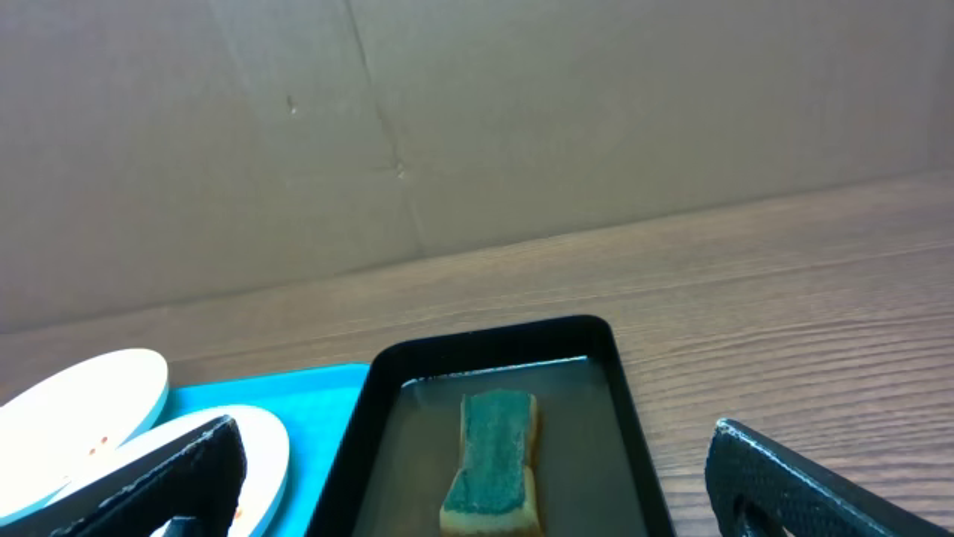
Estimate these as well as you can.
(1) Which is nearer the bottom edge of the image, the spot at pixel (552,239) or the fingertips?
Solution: the fingertips
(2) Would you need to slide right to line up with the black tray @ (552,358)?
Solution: yes
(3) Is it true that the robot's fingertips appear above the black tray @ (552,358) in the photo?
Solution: no
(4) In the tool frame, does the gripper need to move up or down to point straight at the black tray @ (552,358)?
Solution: down
